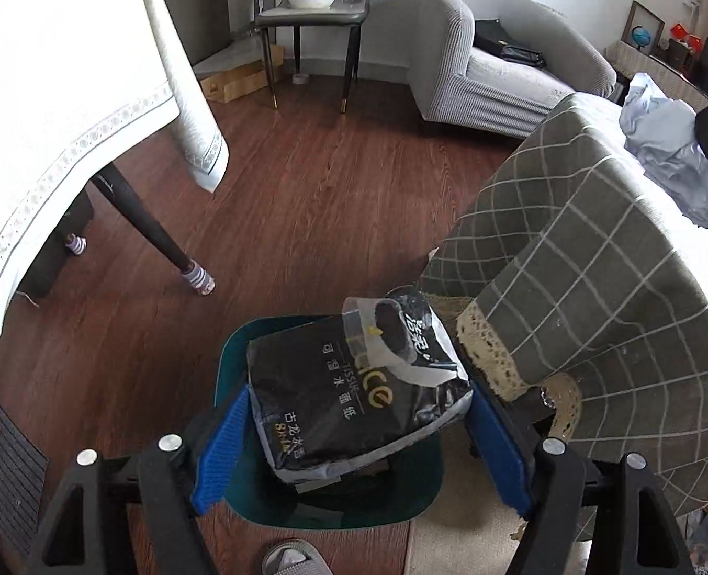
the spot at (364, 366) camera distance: 0.105 m
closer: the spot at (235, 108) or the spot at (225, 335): the spot at (225, 335)
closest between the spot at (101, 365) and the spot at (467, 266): the spot at (467, 266)
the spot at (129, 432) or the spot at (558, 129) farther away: the spot at (129, 432)
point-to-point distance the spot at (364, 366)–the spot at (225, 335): 0.593 m
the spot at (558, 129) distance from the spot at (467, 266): 0.233 m
